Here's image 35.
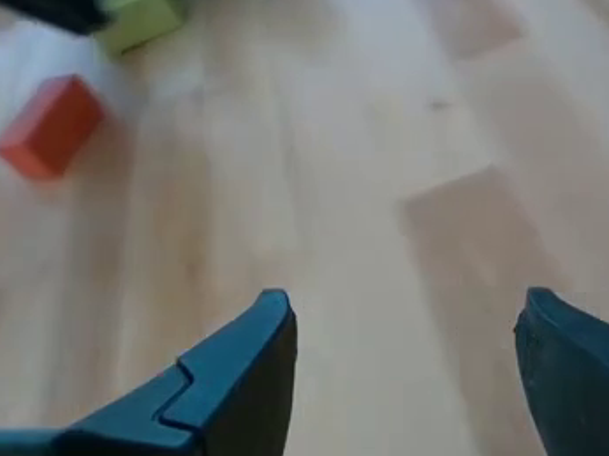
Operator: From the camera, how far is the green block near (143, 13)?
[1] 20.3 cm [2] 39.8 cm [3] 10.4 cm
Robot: 2
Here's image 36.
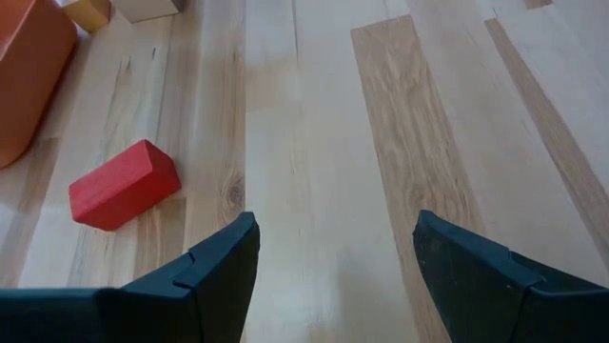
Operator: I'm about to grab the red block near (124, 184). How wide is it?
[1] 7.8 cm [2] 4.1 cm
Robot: 2
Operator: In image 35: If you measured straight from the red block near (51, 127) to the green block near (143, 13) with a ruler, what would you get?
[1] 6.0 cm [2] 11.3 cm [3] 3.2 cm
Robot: 2
